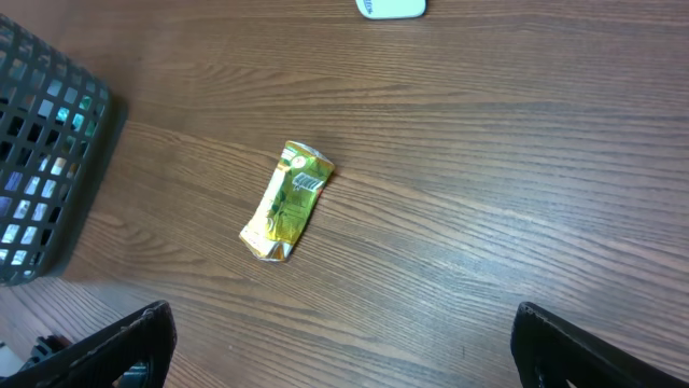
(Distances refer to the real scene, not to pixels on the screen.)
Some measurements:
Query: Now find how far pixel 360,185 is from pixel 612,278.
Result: 25.4 centimeters
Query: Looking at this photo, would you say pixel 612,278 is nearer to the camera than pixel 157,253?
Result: Yes
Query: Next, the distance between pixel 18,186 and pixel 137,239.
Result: 17.6 centimeters
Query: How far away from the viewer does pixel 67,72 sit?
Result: 53.5 centimeters
